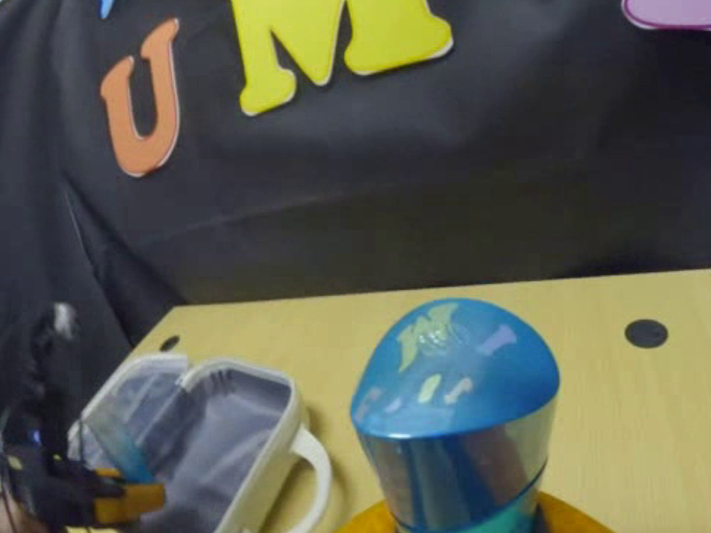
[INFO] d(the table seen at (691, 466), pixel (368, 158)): 0.621 meters
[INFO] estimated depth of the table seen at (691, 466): 0.334 meters
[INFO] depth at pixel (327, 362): 0.701 meters
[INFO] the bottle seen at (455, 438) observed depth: 0.070 meters
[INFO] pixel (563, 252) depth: 0.688 meters
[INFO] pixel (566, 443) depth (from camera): 0.421 meters
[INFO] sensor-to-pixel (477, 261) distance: 0.750 meters
